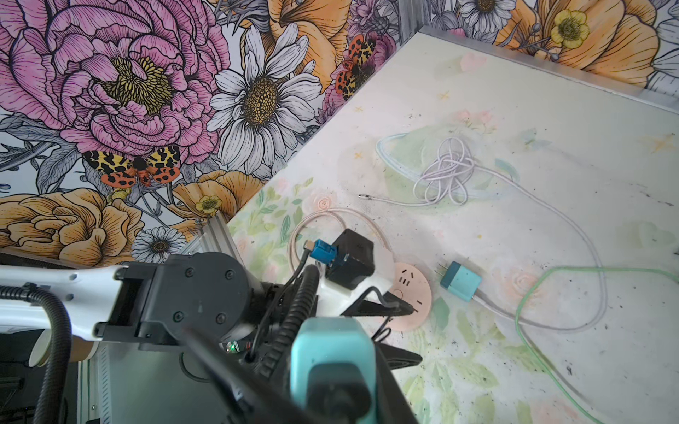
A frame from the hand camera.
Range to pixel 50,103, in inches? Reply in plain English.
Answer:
Relative to the camera, pixel 50,103 sits at a depth of 15.1 inches.
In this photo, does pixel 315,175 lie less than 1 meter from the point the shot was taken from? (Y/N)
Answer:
Y
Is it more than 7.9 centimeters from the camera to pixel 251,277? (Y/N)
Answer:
Y
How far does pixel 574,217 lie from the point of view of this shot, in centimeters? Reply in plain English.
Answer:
Pixel 574,217 lies at roughly 35.0 centimeters from the camera.
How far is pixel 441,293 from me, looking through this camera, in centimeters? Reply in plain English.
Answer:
Pixel 441,293 sits 38.3 centimeters from the camera.
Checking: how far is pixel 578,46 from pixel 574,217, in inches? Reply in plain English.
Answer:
As the crow flies, pixel 578,46 to pixel 574,217 is 12.1 inches.
